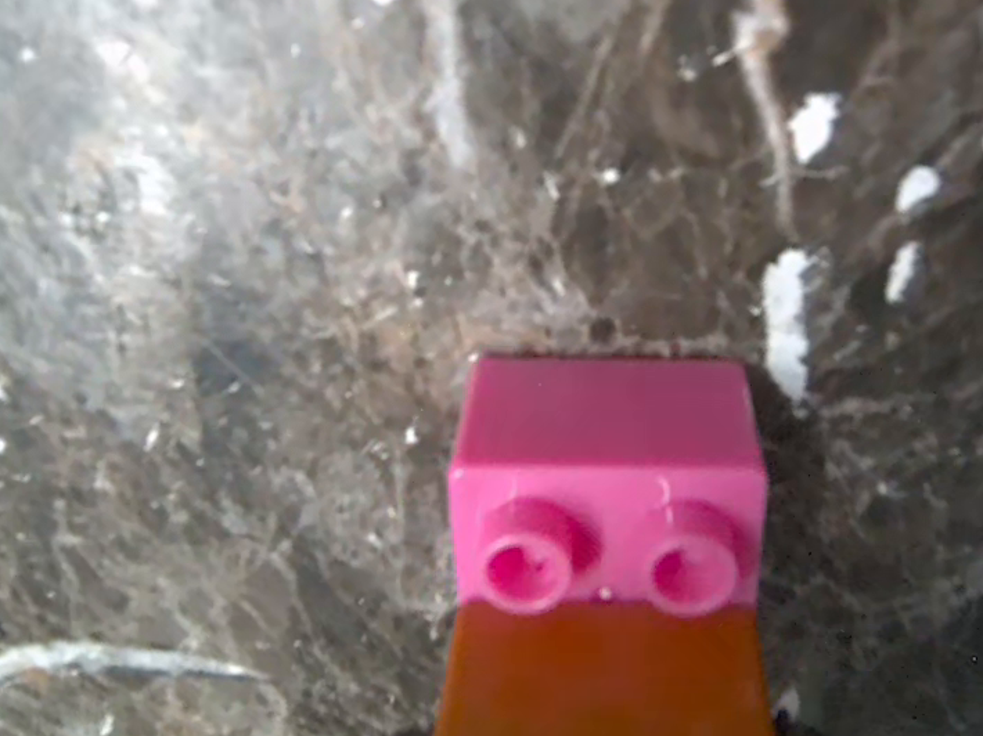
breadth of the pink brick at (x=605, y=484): 32 mm
